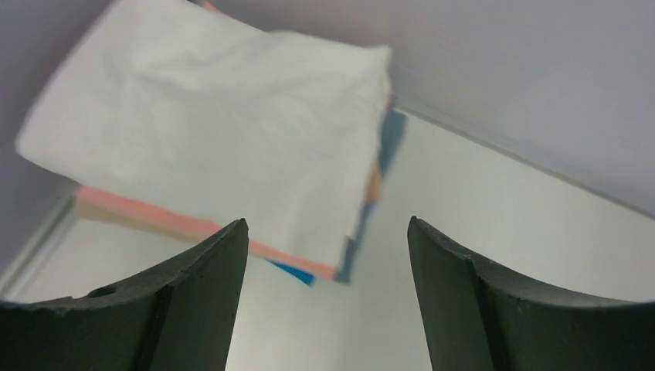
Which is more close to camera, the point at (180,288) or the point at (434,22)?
the point at (180,288)
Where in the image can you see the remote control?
I can't answer that: there isn't a remote control in the photo.
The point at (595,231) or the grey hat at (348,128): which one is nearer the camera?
This image doesn't seem to have a grey hat in it.
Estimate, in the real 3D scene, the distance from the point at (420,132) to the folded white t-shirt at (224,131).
approximately 25.7 centimetres
